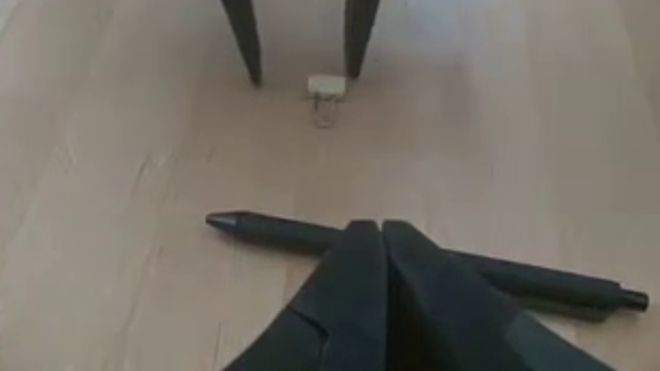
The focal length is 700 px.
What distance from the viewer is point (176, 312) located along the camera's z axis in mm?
219

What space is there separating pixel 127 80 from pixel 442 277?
0.741 feet

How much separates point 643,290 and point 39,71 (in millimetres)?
242

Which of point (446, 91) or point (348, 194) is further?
point (446, 91)

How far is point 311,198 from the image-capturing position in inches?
9.78

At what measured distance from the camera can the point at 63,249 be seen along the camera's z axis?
0.23m

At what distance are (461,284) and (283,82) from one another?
0.21m

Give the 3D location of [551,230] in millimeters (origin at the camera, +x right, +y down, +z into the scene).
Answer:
(76, 15, 243)

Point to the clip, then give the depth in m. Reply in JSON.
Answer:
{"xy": [328, 91], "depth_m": 0.280}

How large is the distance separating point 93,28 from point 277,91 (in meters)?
0.09

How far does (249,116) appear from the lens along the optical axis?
273 millimetres

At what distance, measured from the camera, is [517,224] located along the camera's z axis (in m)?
0.24

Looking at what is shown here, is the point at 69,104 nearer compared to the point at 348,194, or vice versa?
the point at 348,194

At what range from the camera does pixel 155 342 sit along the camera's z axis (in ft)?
0.70

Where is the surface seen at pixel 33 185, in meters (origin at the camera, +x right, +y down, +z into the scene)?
(-0.106, 0.000, 0.248)

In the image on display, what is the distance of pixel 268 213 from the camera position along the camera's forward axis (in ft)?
0.80

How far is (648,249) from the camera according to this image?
0.784 feet

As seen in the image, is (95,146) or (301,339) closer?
(301,339)
